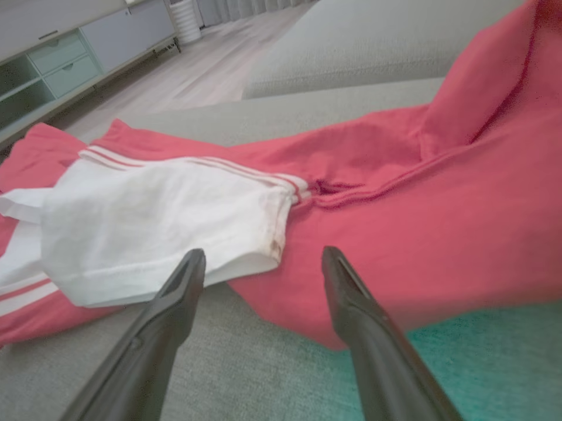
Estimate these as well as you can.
Q: Who's closer to the camera, the surface at (50, 310) or the surface at (273, 377)?
A: the surface at (273, 377)
Q: Who's closer to the camera, the surface at (10, 358) or the surface at (386, 22)?
A: the surface at (10, 358)
Q: Who's closer to the camera, the surface at (410, 271) or the surface at (100, 33)?
A: the surface at (410, 271)
